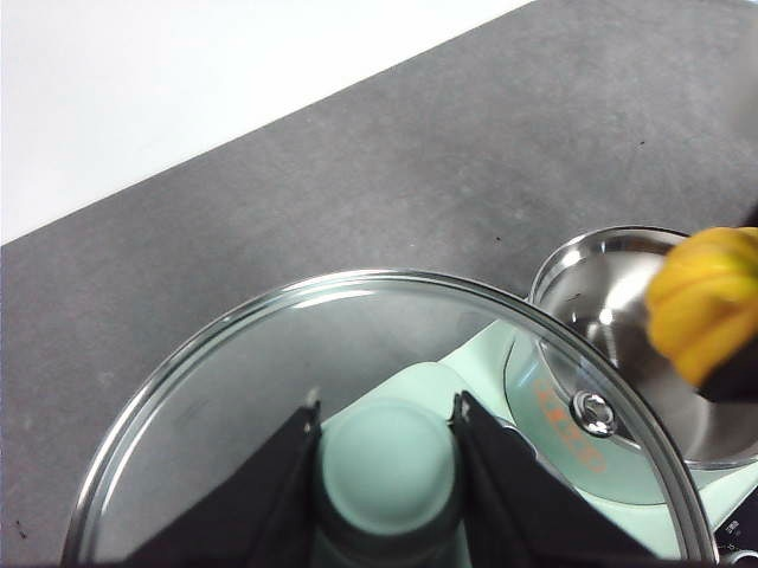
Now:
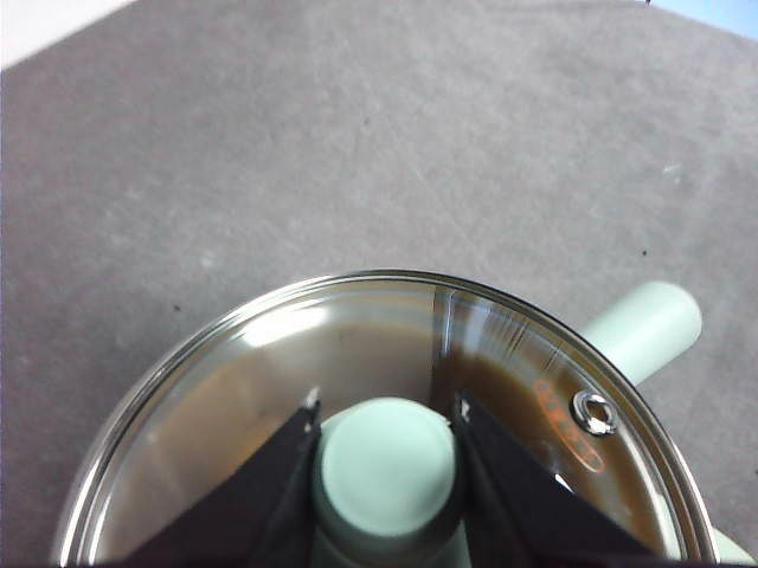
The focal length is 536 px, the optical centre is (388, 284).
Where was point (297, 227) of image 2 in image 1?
[581, 206]
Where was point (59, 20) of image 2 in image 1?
[436, 34]
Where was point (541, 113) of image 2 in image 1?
out of view
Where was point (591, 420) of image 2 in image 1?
moved
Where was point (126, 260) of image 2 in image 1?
[469, 202]
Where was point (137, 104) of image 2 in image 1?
[481, 102]
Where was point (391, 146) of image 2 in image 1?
[659, 163]
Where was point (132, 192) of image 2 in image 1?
[475, 160]
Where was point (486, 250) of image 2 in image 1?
hidden
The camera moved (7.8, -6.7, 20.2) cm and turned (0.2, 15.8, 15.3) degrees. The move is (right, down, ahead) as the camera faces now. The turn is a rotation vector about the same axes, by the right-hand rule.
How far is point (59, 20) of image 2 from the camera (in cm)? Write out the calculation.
Same point in image 1: (436, 34)
Lens distortion: small
Without the rotation = (436, 34) rotated by (-0.2, -15.8, -15.3) degrees = (218, 45)
Shift in x = 218 - 59 = 159 px
Pixels from centre = 218 - 388 = -170 px
Depth = (focal length * move right - pixels from centre * move ahead) / shift = (536 * 7.8 - (-170) * 20.2) / 159 = (4180.8 - (-3434)) / 159 = 7614.8 / 159 = 47.9 cm
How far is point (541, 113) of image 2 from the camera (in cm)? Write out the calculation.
Same point in image 1: out of view, so can't triangulate
Depth: about 47.8 cm
